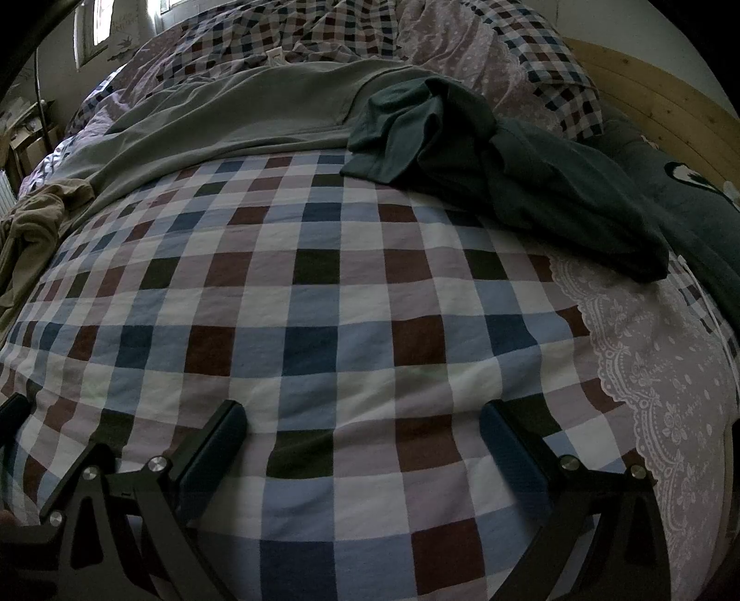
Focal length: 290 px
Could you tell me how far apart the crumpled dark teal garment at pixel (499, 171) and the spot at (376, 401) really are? About 158 mm.
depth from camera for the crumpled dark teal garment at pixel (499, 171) Looks like 151 mm.
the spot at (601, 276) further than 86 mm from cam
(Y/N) Y
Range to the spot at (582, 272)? Around 157 mm.
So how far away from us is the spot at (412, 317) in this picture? It's 136 mm away.
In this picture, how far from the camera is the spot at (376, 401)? That's 112 mm.
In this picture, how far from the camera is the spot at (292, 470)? 92 mm, roughly.
